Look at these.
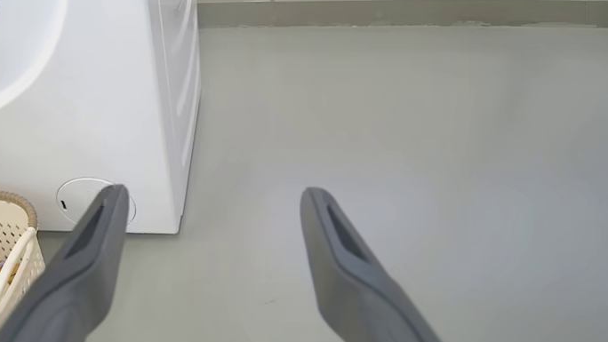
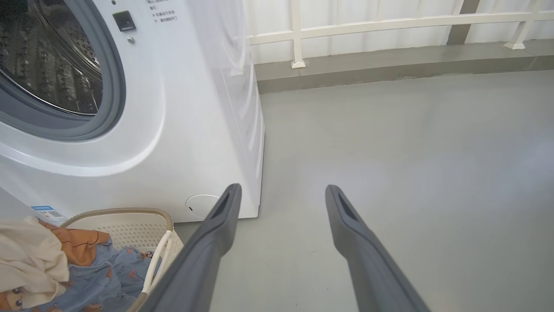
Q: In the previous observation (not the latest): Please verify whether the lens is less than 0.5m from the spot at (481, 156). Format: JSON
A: {"answer": false}
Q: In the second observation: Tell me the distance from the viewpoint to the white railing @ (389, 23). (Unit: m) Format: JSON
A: {"answer_m": 0.933}
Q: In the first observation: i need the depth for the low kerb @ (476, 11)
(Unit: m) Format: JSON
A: {"answer_m": 1.215}
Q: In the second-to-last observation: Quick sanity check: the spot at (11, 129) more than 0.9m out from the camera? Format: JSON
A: {"answer": false}
